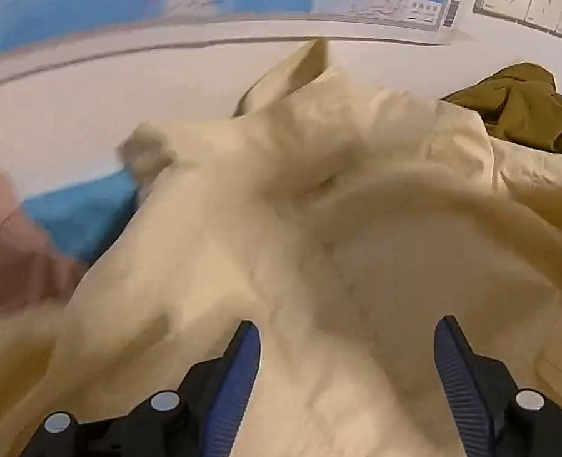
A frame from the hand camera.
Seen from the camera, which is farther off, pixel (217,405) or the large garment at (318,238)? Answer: The large garment at (318,238), it's more distant.
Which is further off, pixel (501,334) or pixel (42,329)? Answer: Pixel (501,334) is more distant.
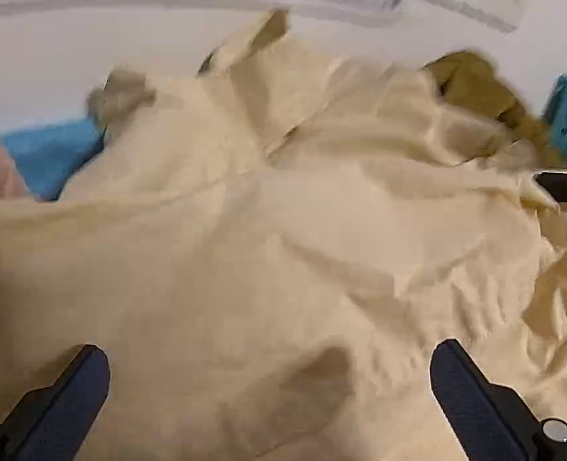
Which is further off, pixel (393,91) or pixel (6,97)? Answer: Pixel (393,91) is more distant.
